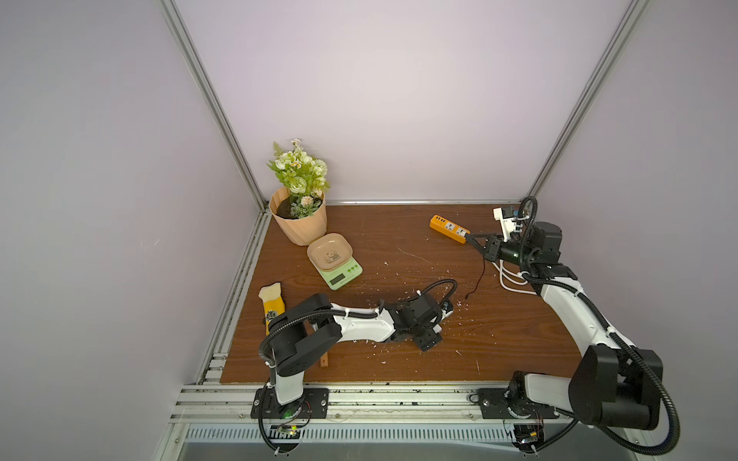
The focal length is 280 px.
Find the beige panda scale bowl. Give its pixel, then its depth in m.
(329, 251), 1.029 m
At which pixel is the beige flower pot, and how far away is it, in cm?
(312, 229), 99.2 cm
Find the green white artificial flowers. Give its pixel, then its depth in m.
(305, 177), 0.940 m
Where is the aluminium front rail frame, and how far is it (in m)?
(349, 403), 0.766 m
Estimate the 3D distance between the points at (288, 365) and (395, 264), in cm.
62.6
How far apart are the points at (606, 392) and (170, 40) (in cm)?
121.3
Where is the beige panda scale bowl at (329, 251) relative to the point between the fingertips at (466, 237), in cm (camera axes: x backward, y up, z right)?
-23.5, -5.9, -43.0
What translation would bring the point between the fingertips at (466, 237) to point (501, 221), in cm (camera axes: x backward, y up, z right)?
7.3, 4.3, 6.6
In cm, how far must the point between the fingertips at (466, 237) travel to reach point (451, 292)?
16.8
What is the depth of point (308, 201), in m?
0.978
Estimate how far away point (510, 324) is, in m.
0.888
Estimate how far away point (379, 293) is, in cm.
96.5
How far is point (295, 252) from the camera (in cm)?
108.8
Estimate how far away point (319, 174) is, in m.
0.951
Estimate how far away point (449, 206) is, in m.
1.247
